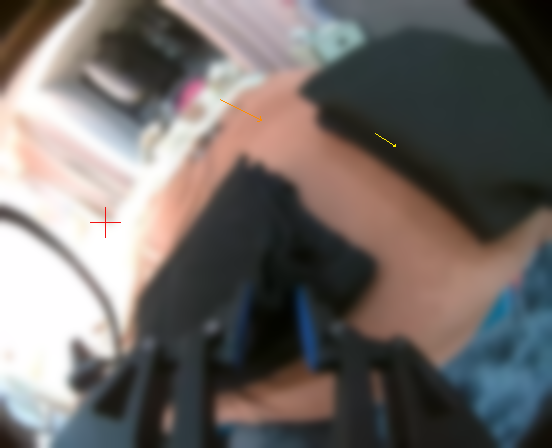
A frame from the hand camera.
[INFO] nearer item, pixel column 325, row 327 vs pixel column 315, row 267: Pixel column 325, row 327.
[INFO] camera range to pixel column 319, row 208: 21.9 cm.
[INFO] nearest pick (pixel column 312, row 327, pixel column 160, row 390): Pixel column 160, row 390.
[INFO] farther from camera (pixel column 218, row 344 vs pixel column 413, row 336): Pixel column 413, row 336.
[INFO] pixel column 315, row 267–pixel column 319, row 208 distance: 10.0 cm.
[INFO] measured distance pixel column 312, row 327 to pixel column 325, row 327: 0.5 cm.
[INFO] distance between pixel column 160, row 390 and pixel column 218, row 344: 2.8 cm.
